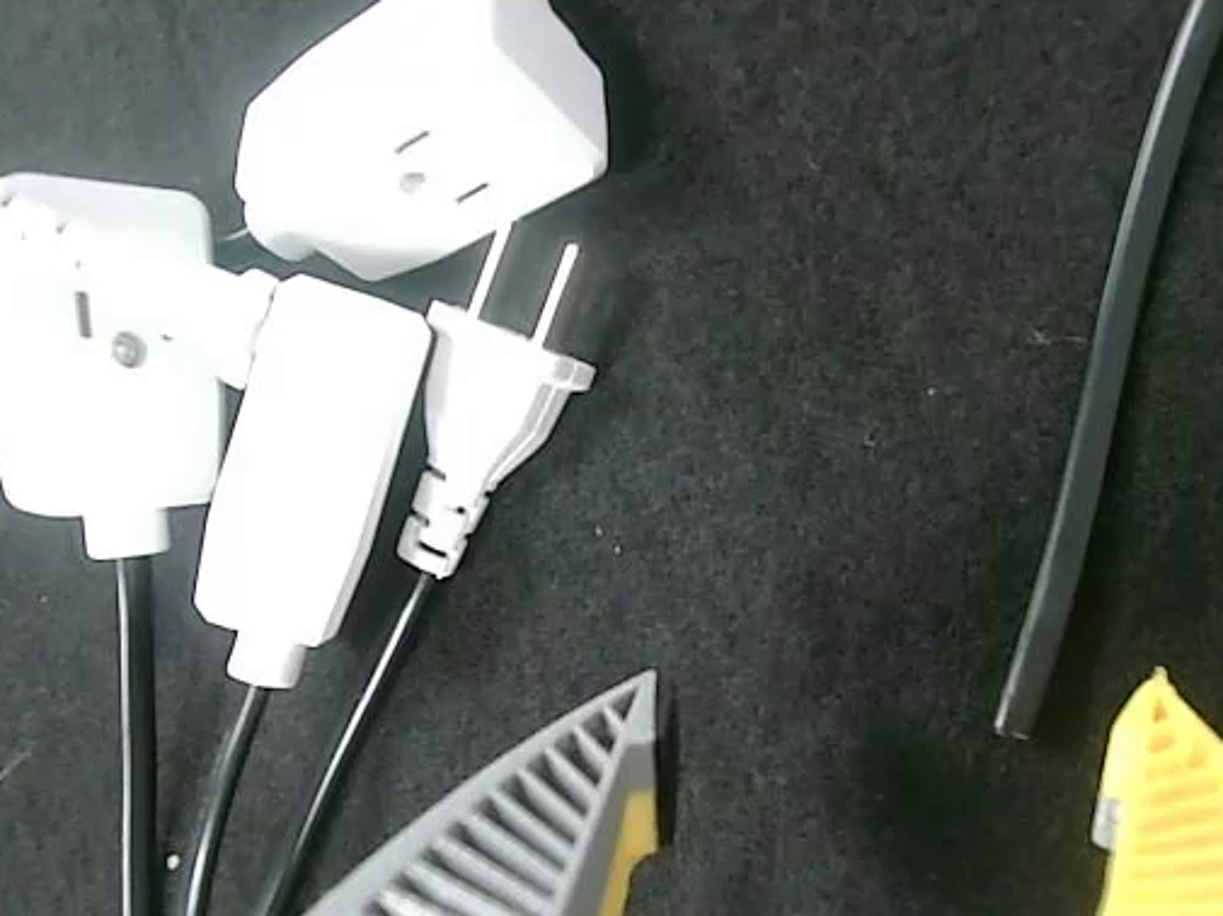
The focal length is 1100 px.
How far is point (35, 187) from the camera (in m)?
0.16
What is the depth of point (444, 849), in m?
0.10
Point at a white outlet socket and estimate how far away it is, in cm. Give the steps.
Position in the image: (427, 119)
Edge pixels: (245, 210), (575, 41)
Span in the image = sqrt((575 - 245)**2 + (210 - 41)**2) = 371 px
Actual span ~ 5.6 cm
Distance from the camera = focal length * actual span / span in the image = 1100 * 5.6 / 371 = 16.6 cm
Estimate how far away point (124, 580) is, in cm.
19.4
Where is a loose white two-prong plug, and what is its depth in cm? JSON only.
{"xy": [487, 403], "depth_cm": 16.2}
